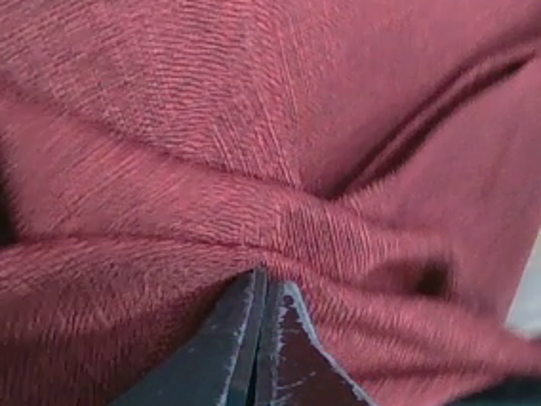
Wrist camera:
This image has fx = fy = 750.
camera to the surface at <435, 52> longer than camera to the surface at <275, 98>?
Answer: yes
What's the distance from my viewpoint to the surface at <183, 359>?
Answer: ~10.2 cm
Report the depth value at the surface at <414, 29>.
Answer: ~18.2 cm
Distance of the surface at <208, 300> from the lens?
Answer: ~13.8 cm
